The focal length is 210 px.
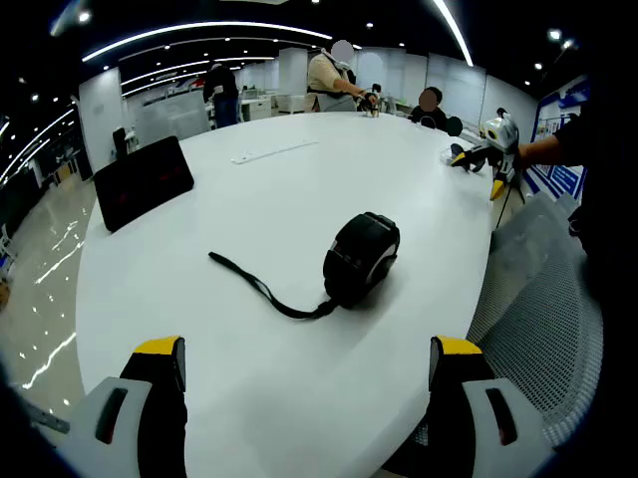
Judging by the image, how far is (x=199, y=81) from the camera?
3.652 metres

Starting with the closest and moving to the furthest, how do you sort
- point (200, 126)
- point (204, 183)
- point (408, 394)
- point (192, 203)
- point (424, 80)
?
point (408, 394)
point (192, 203)
point (204, 183)
point (200, 126)
point (424, 80)

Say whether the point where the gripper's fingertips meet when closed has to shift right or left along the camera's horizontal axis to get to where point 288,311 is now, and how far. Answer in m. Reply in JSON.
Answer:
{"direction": "left", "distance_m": 0.030}

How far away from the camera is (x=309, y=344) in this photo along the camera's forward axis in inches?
7.40

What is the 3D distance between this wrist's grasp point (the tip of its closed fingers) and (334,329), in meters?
0.091

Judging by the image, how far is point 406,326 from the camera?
0.203 m

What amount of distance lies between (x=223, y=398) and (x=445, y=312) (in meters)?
0.259

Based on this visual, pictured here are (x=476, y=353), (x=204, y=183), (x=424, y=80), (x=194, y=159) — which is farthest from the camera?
(x=424, y=80)

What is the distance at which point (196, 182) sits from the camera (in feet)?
1.421

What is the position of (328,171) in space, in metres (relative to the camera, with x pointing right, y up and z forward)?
(0.030, 0.169, 0.479)

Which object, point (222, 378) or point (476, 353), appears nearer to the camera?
point (476, 353)

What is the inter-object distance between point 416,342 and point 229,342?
19.2cm

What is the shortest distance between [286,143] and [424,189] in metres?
0.458

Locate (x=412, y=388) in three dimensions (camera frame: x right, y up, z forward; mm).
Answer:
(92, -140, 151)

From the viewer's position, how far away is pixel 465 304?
0.220m

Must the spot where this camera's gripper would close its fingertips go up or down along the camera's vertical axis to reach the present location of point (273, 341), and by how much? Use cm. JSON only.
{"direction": "down", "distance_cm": 3.7}

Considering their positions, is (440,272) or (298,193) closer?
(440,272)

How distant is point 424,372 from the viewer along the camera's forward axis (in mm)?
161

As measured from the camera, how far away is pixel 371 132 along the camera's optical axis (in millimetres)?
877

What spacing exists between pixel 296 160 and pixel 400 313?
1.504 ft

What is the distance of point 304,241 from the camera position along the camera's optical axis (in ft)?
0.969

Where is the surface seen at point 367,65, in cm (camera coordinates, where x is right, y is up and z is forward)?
(151.3, 521.9, 440.6)

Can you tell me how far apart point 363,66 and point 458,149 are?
20.715 feet

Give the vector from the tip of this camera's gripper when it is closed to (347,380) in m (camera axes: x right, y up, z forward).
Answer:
(0.025, -0.066, 0.045)

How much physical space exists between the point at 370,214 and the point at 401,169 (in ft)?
1.397

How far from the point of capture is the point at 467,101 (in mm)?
3280

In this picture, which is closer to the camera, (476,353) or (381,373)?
(476,353)
